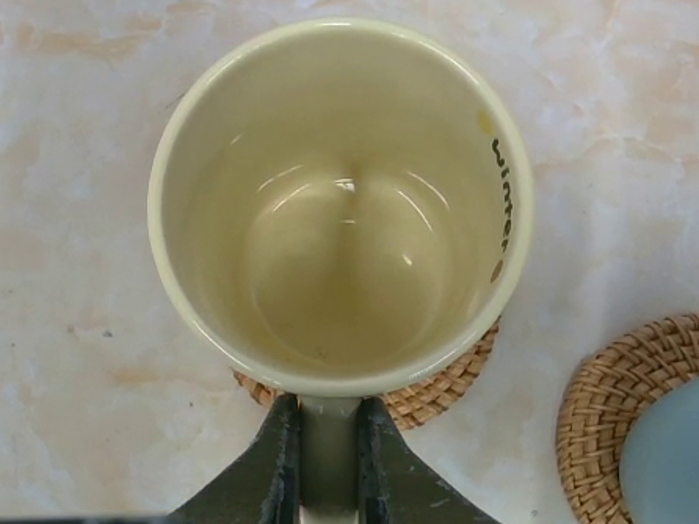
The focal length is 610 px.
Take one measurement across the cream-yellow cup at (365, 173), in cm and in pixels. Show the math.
Physical size ≈ 7.3 cm
Endpoints: (226, 356), (455, 56)
Size in pixels = √((455 - 226)² + (356 - 56)²) = 377 px
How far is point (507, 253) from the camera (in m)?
0.122
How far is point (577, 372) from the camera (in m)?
0.220
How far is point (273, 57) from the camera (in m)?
0.123
